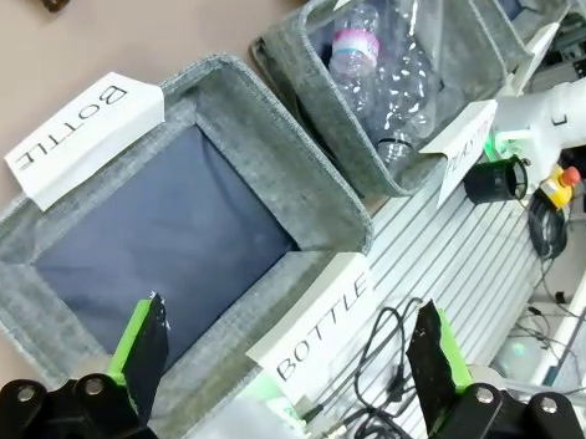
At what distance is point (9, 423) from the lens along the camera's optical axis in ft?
0.264

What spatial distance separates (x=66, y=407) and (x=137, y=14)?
0.422 metres

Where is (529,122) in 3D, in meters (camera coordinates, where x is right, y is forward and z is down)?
(0.472, 0.800, -0.187)

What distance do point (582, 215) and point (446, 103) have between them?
68.8cm

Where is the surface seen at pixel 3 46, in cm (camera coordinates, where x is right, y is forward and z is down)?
(-27.5, 34.6, -16.5)

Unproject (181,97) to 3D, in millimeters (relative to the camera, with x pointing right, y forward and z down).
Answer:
(-105, 406, -115)

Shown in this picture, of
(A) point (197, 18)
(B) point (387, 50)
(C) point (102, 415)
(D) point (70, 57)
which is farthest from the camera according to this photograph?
(B) point (387, 50)

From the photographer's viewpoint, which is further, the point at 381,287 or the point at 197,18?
the point at 381,287

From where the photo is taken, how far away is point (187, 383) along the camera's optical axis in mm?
388

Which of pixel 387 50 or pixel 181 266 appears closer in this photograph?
pixel 181 266

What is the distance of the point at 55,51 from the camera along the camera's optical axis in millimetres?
372

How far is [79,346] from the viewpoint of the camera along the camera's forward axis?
35.9 cm

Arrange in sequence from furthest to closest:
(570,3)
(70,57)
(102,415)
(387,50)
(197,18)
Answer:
(570,3), (387,50), (197,18), (70,57), (102,415)

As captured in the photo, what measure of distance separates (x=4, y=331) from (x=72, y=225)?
0.414 feet

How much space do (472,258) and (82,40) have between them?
0.754 meters

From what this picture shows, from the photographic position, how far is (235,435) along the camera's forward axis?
53.0cm

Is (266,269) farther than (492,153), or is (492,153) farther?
(492,153)

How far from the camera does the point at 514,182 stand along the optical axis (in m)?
0.779

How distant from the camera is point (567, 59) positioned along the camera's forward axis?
1.922 meters

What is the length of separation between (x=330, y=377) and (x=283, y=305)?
0.937ft

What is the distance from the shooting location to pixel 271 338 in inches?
14.21

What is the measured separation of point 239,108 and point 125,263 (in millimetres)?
178

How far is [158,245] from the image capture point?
412 mm
